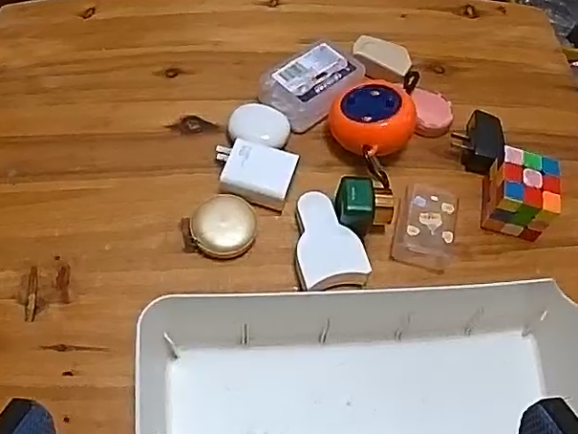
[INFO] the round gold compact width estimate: 0.055 m
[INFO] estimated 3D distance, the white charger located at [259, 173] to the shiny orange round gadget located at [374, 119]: 0.107 m
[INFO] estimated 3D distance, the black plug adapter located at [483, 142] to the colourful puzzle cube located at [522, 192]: 0.077 m
